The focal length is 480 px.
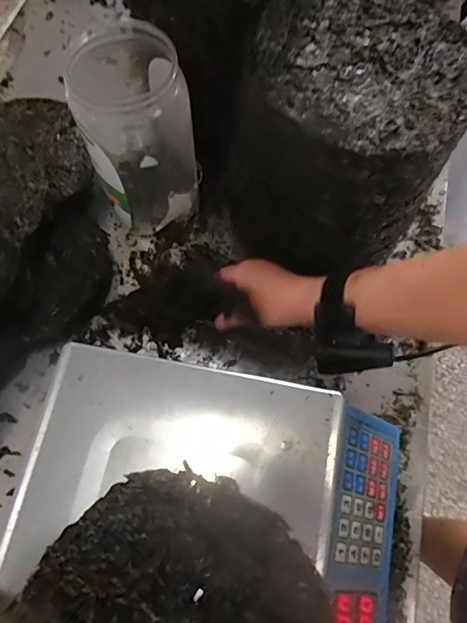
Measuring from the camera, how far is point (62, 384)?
37.4 centimetres

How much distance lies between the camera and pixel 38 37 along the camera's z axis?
0.76 m

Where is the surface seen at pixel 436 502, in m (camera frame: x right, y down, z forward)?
(0.486, 0.456, 1.155)

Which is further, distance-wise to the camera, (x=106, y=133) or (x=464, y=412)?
(x=464, y=412)

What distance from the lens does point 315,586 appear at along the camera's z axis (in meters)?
0.32

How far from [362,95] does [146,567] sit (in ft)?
1.29

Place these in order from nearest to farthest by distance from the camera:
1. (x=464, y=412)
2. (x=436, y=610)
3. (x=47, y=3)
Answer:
(x=47, y=3) < (x=436, y=610) < (x=464, y=412)

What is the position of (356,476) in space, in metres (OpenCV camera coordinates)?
(0.102, 0.137, 0.401)

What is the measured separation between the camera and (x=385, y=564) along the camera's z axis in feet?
1.35

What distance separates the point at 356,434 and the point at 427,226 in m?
0.37

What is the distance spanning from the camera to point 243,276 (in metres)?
0.46

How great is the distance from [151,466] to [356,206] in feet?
0.90

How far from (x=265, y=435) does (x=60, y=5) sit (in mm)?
797

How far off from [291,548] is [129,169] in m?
0.38

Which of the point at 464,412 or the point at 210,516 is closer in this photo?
the point at 210,516

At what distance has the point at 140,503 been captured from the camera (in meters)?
0.33

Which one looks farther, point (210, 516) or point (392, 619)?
point (392, 619)

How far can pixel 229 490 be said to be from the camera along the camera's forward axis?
1.131 feet

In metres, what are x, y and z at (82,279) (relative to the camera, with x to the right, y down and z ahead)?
(-0.176, -0.038, 0.563)

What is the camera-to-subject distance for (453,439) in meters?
1.20

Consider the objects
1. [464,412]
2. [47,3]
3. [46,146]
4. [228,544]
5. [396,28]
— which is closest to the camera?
[228,544]

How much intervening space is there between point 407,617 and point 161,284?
443mm

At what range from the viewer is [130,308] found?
1.926 feet
